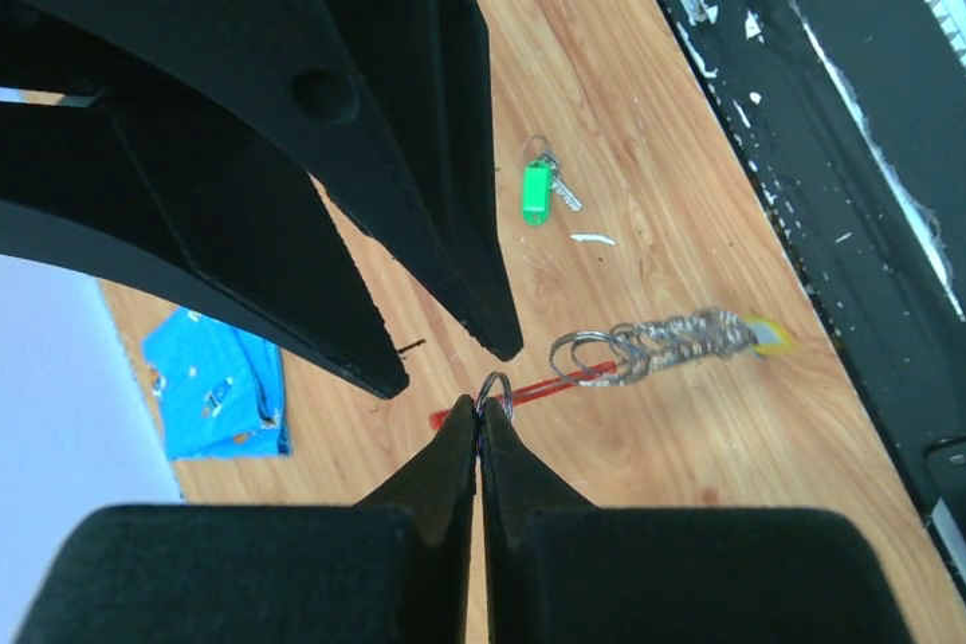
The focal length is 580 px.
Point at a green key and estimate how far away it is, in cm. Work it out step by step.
Location: (538, 173)
Endpoints: (534, 225), (539, 160)
Apparent size = √((539 - 534)² + (225 - 160)²) = 65 px
Real size ≈ 4.8 cm
Distance = focal length × real size / apparent size = 580 × 4.8 / 65 = 42.8 cm
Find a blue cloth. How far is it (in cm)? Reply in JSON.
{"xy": [219, 385], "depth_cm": 62.3}
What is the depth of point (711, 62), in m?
0.379
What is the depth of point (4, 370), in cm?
63.8
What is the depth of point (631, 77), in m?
0.403
